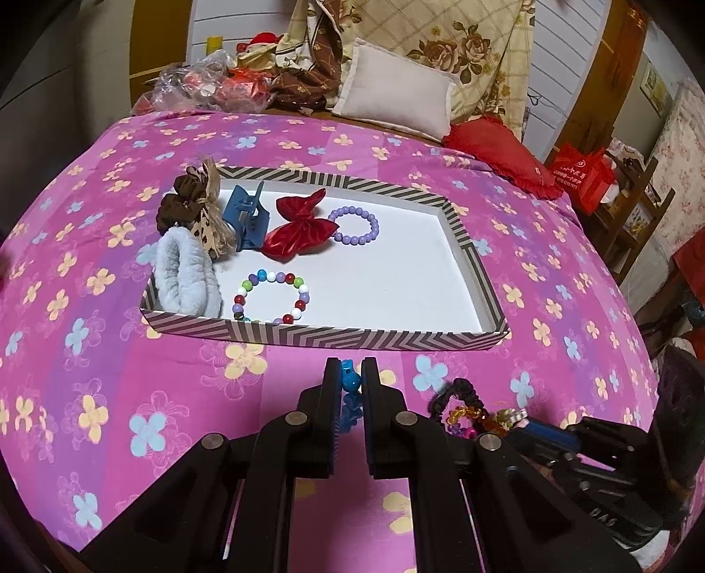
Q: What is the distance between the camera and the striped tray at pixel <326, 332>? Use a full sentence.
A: Relative to the camera, the striped tray at pixel <326, 332> sits at a depth of 19.7 cm.
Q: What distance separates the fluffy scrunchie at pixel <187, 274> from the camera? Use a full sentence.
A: Along the camera's viewing axis, the fluffy scrunchie at pixel <187, 274> is 18.4 cm out.
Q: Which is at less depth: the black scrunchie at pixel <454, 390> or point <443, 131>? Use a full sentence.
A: Between the black scrunchie at pixel <454, 390> and point <443, 131>, the one more in the foreground is the black scrunchie at pixel <454, 390>.
